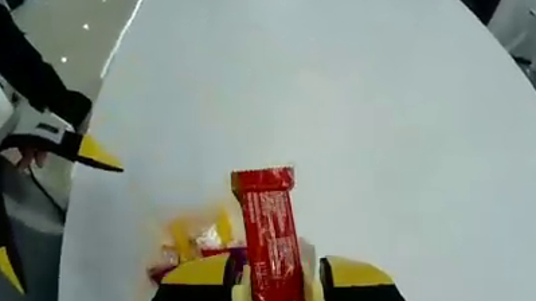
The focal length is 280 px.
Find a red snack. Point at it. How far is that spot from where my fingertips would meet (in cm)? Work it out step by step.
Where the fingertips would meet: pixel (304, 248), depth ≈ 12.8 cm
Red snack: pixel (261, 190), depth ≈ 14.2 cm
Ahead = object depth − fingertip depth = 14.2 − 12.8 = 1.4 cm
Right of the fingertips ≈ -2.1 cm
Down from the fingertips ≈ -2.6 cm
Straight-line distance = √(ahead² + right² + down²) = √(1.4² + (-2.1)² + (-2.6)²) = 3.6 cm
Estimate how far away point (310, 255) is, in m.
0.299
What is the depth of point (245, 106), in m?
0.460
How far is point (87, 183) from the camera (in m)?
0.346
